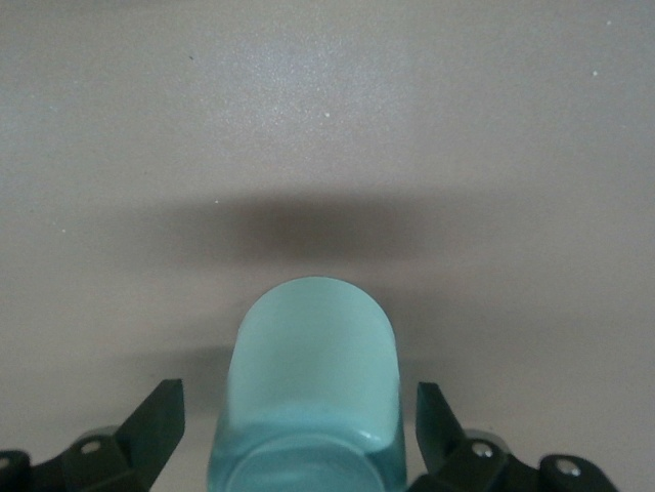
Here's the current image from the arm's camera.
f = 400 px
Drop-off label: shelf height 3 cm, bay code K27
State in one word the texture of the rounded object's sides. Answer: Smooth
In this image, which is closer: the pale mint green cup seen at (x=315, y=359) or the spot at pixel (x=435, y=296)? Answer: pale mint green cup seen at (x=315, y=359)
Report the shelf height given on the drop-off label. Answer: 3 cm
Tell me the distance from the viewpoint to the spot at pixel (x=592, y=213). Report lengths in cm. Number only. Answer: 17.1
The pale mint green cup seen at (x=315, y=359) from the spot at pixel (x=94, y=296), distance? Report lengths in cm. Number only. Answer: 11.7
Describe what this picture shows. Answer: A mint green, cup-like object sits between two black gripper fingers over a plain greyish surface with soft shadows.
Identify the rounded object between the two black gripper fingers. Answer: It looks like a pale mint green cup.
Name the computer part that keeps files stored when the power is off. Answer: The storage drive
